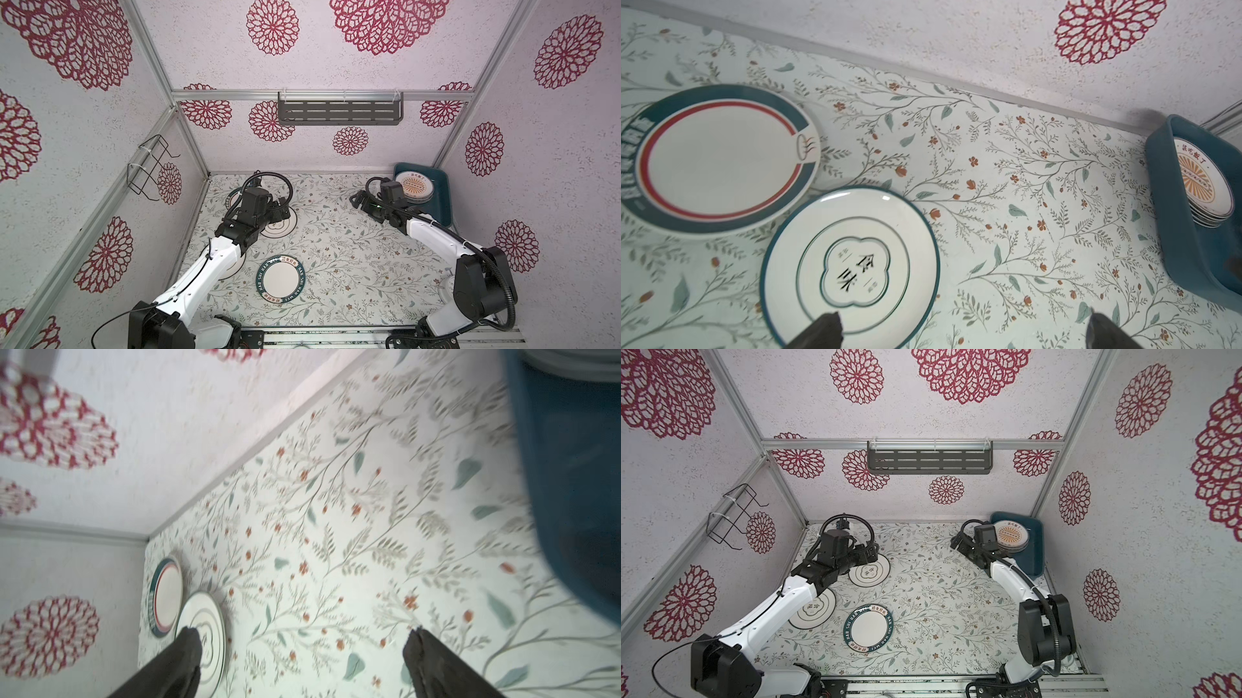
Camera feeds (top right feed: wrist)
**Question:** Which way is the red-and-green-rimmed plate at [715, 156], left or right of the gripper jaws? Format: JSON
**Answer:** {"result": "left"}

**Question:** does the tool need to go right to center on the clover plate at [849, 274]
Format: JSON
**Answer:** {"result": false}

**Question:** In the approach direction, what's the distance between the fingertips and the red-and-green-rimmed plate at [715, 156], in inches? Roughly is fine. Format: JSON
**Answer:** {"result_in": 8}

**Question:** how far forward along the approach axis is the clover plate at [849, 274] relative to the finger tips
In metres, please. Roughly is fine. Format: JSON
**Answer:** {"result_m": 0.16}

